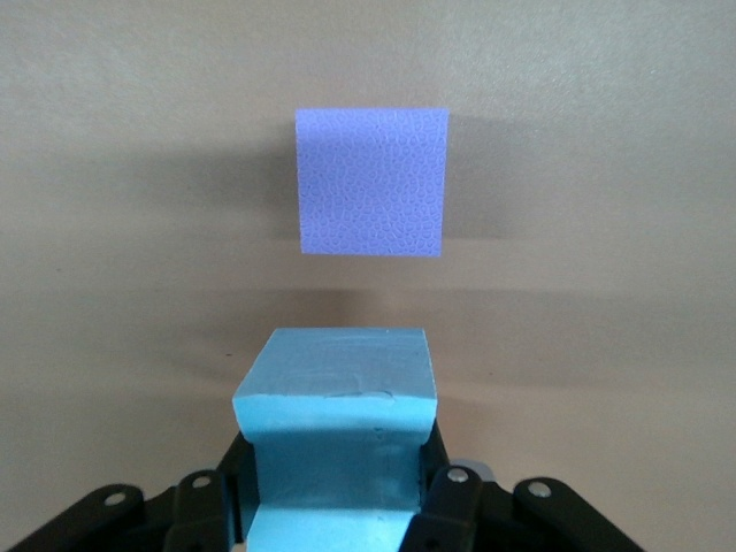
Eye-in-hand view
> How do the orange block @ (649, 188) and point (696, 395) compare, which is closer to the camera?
The camera can't see the orange block from here.
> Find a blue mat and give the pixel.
No blue mat in view, so I can't say.
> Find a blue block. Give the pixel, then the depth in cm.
(338, 432), 13.4 cm
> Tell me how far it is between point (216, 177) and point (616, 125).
approximately 21.4 cm
